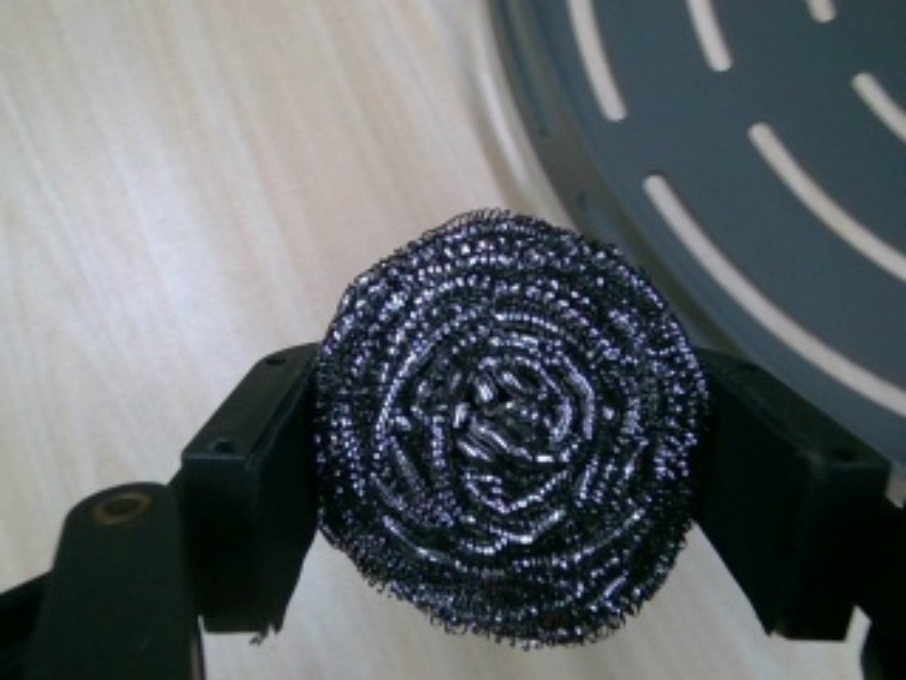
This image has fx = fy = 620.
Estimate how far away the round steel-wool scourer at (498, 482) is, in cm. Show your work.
True size ≈ 5.5 cm
Opposite edges: (477, 632), (535, 222)
Apparent size = sqrt((535 - 477)^2 + (632 - 222)^2) = 414 px
Distance from the camera = focal length * true size / apparent size = 620 * 5.5 / 414 = 8.2 cm
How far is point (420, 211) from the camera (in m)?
0.20
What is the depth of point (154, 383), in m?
0.19
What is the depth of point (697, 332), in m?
0.20
